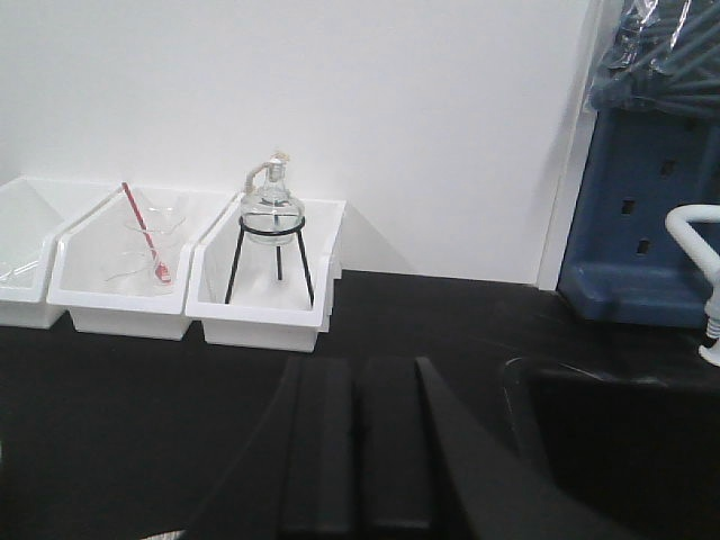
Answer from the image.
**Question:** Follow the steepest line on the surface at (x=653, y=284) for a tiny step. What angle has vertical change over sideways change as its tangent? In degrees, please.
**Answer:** 6

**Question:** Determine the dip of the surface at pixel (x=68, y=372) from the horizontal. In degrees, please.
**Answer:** 0

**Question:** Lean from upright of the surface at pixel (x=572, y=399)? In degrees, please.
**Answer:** 89

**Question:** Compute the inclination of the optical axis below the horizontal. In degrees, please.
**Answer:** 29

